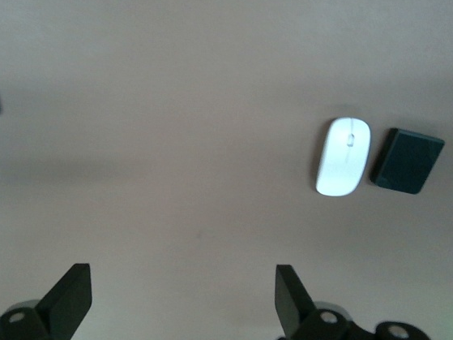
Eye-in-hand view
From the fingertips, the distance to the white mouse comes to 330 mm.
